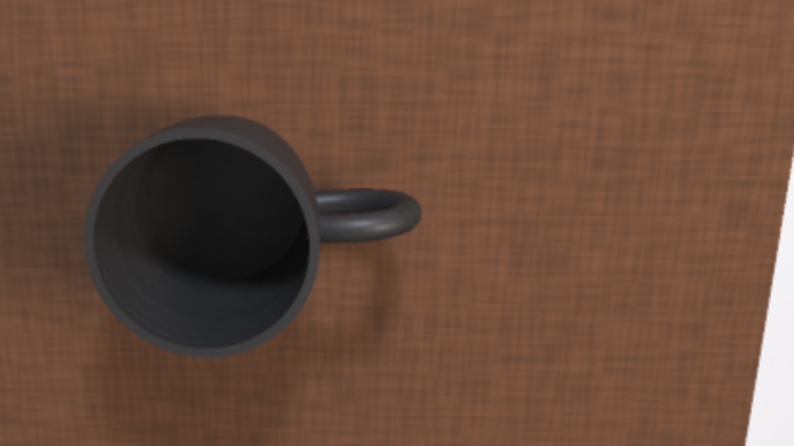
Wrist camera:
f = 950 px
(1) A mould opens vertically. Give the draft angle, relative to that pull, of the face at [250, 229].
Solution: About 90°
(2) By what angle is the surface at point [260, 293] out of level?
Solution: About 85°
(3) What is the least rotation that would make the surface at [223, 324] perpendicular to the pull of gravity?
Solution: About 88°
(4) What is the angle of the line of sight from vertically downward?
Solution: About 14°
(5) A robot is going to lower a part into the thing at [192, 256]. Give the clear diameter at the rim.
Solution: About 2.8 inches
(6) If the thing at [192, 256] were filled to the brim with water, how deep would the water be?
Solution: About 2.7 inches
